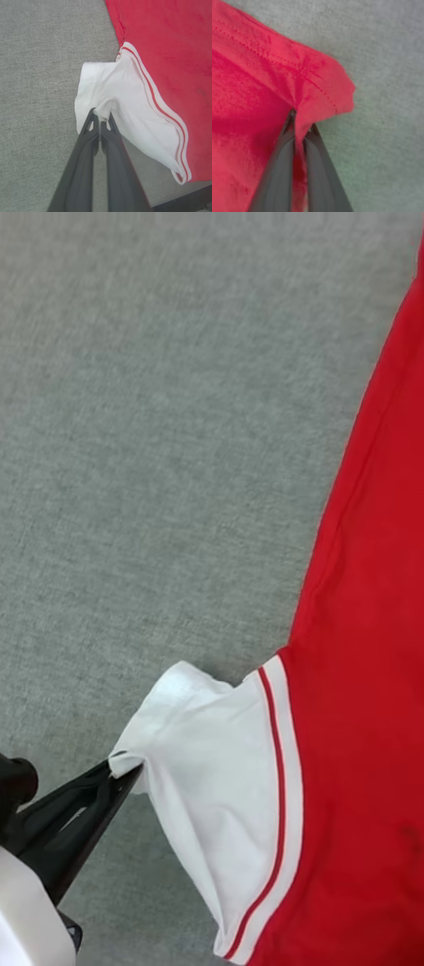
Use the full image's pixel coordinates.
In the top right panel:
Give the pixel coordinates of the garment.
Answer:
(316, 88)

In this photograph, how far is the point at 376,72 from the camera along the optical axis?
0.321ft

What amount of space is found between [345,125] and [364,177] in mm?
45

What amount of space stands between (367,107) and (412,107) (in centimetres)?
3.3

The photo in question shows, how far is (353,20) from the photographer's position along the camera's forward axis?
9.0 cm

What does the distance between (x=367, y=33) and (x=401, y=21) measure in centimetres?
2.5

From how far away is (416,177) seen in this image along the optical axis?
120 millimetres

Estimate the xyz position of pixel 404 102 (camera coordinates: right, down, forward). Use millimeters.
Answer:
(58, -3, 105)

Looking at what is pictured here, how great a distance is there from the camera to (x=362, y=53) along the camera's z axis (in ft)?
0.308

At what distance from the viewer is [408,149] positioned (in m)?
0.113

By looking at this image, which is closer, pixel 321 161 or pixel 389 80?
pixel 321 161

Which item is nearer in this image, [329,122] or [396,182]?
[329,122]

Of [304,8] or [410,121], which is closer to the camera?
[304,8]

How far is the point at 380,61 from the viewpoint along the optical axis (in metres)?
0.097

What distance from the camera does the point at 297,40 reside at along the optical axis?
0.278 feet

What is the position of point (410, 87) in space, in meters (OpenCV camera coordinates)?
(0.062, -0.012, 0.105)

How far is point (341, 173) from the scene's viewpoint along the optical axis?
106mm
